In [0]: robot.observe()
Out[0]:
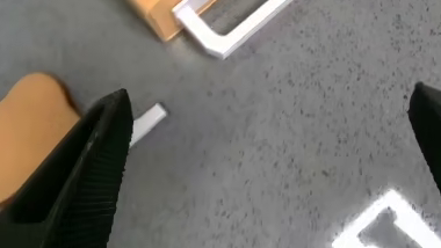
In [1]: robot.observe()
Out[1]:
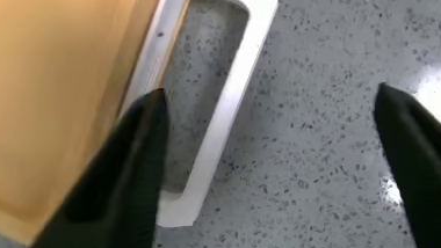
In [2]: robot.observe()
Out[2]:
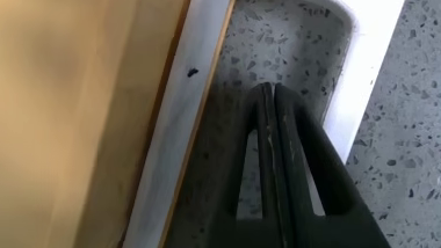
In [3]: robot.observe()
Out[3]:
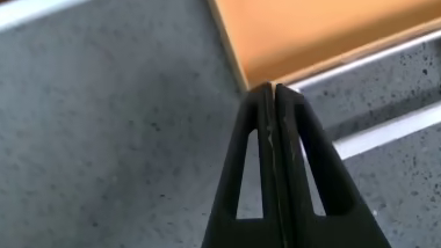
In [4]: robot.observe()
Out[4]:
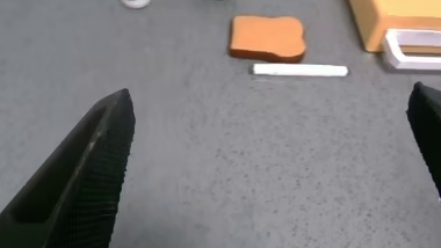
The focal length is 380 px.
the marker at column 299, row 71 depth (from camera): 0.553 metres
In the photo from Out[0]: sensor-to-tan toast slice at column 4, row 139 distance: 0.348 metres
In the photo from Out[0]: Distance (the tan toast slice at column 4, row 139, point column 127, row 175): 0.112 metres
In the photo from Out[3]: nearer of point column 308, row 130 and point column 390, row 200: Point column 308, row 130
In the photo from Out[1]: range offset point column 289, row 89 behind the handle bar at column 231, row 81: 0.036 metres
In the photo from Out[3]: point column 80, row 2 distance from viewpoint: 0.283 metres
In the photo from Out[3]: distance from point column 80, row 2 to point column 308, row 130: 0.241 metres
